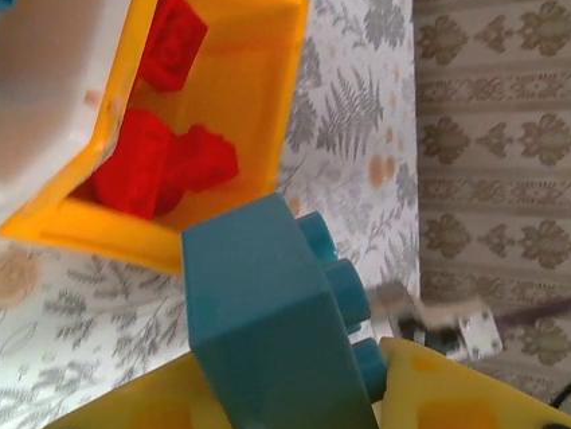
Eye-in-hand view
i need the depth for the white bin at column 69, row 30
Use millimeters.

204mm

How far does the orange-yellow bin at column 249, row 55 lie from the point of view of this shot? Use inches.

12.4in

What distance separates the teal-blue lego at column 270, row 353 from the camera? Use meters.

0.067m

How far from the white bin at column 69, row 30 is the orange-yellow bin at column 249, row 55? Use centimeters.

13.0cm

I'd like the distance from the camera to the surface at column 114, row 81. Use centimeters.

20.2cm

